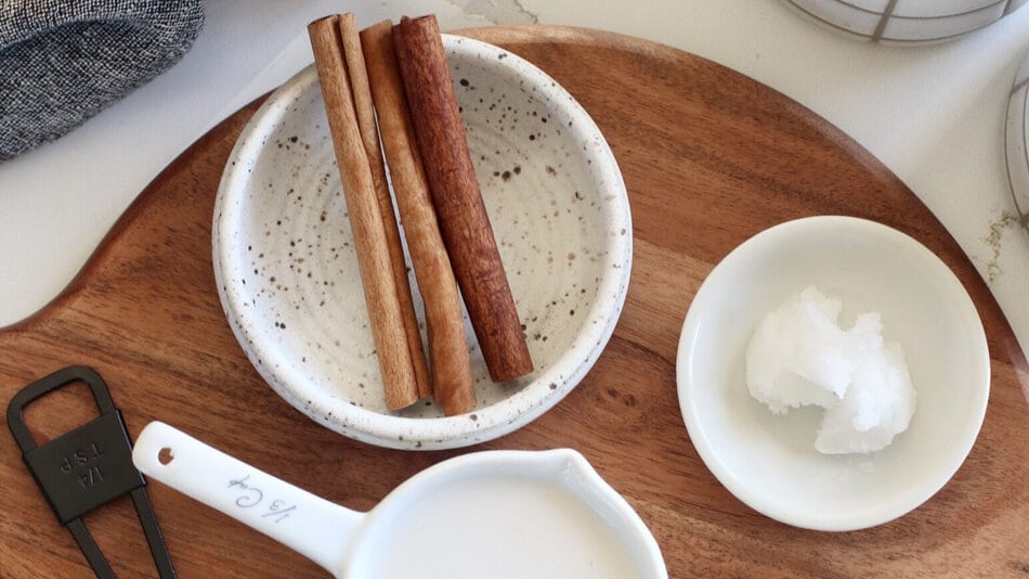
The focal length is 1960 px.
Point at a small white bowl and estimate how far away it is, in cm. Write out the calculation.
Position in the image: (323, 278)
Endpoints: (220, 295), (629, 213)
Size in the image = √((629 - 220)² + (295 - 213)²) = 417 px
Physical size ≈ 9.2 cm
Distance from the camera = focal length · physical size / size in the image = 1960 · 9.2 / 417 = 43.2 cm
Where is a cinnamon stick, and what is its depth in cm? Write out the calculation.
Position in the image: (364, 218)
Endpoints: (323, 20), (404, 406)
Size in the image = √((404 - 323)² + (406 - 20)²) = 394 px
Physical size ≈ 8.5 cm
Distance from the camera = focal length · physical size / size in the image = 1960 · 8.5 / 394 = 42.3 cm
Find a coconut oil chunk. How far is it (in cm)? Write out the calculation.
Position in the image: (833, 373)
Endpoints: (763, 319), (906, 429)
Size in the image = √((906 - 763)² + (429 - 319)²) = 180 px
Physical size ≈ 3.9 cm
Distance from the camera = focal length · physical size / size in the image = 1960 · 3.9 / 180 = 42.5 cm
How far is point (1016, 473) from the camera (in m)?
0.438
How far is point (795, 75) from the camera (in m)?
0.451
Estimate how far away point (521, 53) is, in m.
0.437
